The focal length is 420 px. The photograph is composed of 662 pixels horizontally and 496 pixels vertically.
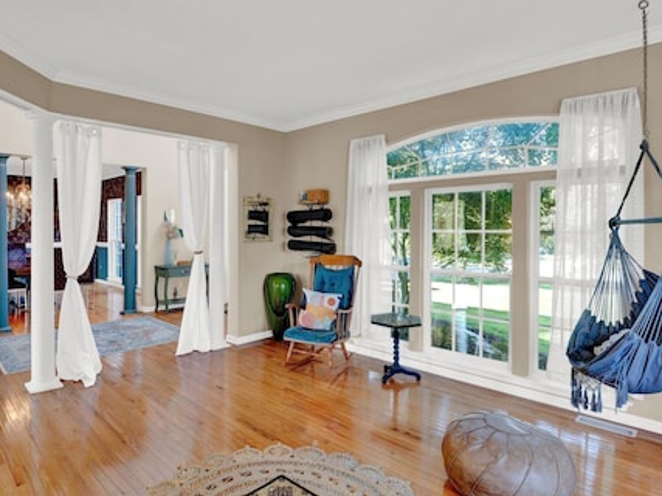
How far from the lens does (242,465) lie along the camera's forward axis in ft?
8.36

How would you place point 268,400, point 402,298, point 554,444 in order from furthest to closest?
point 402,298, point 268,400, point 554,444

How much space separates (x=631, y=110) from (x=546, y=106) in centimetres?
58

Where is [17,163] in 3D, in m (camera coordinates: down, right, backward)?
(-1.68, -6.24, -7.76)

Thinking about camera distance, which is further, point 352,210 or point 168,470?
point 352,210

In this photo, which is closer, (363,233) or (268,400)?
(268,400)

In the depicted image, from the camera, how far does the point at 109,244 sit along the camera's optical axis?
9.63m

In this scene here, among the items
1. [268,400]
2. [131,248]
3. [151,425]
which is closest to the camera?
[151,425]

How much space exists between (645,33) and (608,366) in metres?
2.15

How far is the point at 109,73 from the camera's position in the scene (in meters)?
3.59

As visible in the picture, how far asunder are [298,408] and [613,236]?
8.30ft

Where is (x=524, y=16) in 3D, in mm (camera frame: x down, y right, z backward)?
(-1551, 1271, -2930)

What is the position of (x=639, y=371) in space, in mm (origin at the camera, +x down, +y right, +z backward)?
(670, 1669, -2533)

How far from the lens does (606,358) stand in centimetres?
255

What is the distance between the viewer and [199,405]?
3.40m

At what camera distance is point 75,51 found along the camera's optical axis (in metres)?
3.12

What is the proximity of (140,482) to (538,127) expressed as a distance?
4.00 metres

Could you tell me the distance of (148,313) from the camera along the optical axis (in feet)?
22.3

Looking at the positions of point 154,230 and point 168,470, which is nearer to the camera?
point 168,470

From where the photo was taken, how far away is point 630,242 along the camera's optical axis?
3320 millimetres

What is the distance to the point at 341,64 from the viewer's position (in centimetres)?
366

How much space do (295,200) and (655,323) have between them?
3978 mm

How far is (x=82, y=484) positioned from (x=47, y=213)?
2287 millimetres
